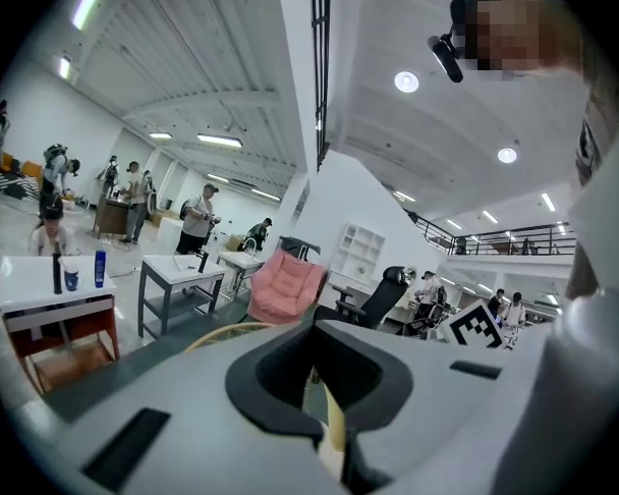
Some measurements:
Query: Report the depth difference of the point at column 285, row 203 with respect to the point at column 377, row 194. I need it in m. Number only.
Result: -0.78
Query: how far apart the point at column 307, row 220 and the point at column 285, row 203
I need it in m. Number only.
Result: 0.95
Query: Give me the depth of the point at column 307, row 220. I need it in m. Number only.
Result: 3.67
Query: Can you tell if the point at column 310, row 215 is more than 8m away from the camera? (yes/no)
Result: No.
